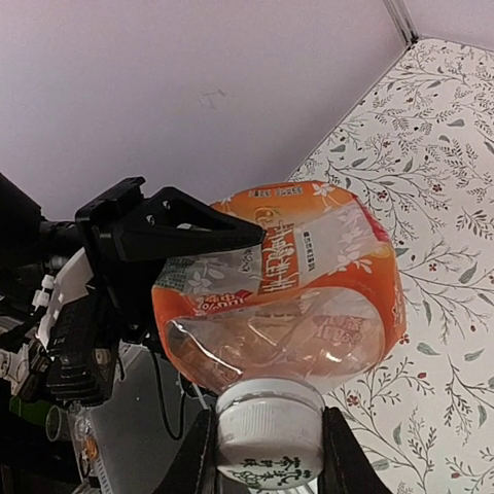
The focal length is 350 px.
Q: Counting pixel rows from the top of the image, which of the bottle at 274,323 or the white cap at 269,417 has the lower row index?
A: the bottle
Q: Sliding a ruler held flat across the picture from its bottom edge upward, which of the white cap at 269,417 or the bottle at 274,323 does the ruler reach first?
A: the white cap
